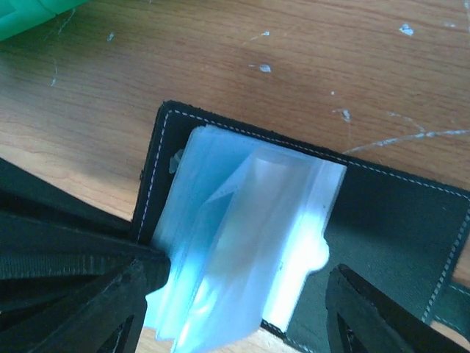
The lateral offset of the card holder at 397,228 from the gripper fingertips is 0.074 m to the right.
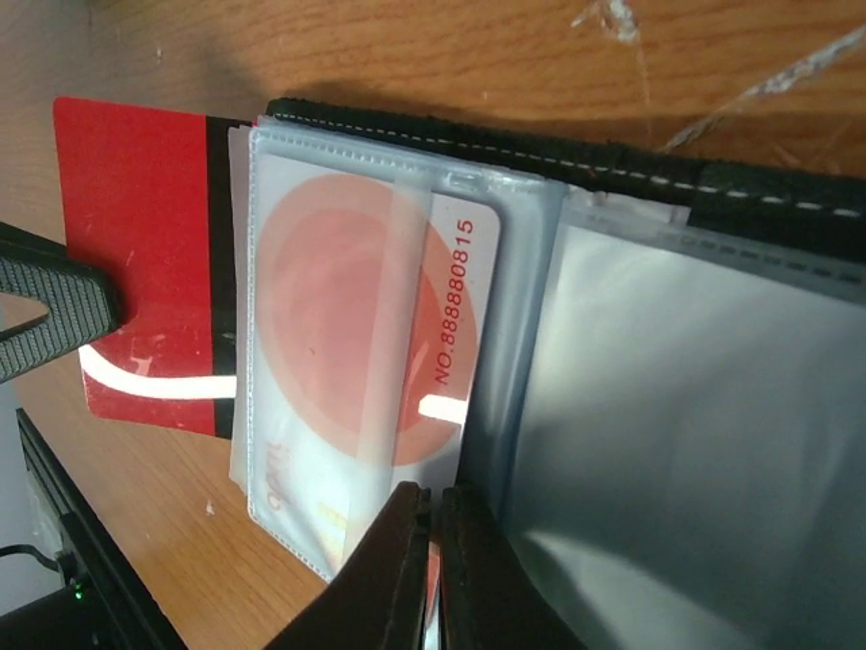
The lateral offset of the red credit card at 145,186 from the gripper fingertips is 0.070 m to the left.
